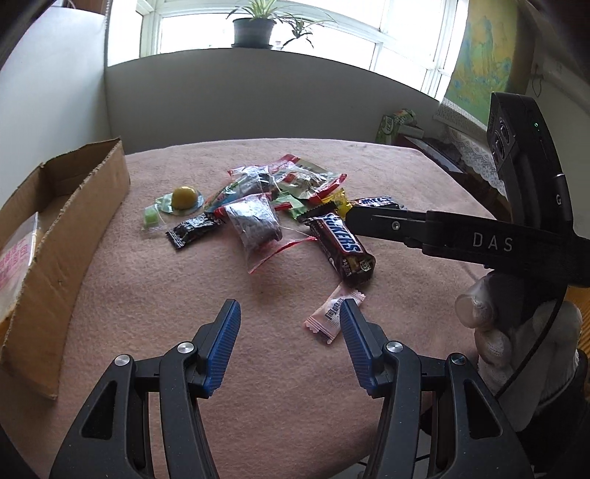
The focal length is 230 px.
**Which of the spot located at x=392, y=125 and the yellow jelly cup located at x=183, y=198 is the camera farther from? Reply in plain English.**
I'd go with the spot located at x=392, y=125.

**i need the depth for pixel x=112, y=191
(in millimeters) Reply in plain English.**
Somewhere near 174 mm.

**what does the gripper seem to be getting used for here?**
picking up or sorting wrapped snacks

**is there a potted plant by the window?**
yes, there's a plant in a dark pot on the window ledge.

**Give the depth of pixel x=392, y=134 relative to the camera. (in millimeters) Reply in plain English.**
Roughly 853 mm from the viewpoint.

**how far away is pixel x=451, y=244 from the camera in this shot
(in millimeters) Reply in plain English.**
Close to 79 mm.

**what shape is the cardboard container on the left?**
a rectangular open box

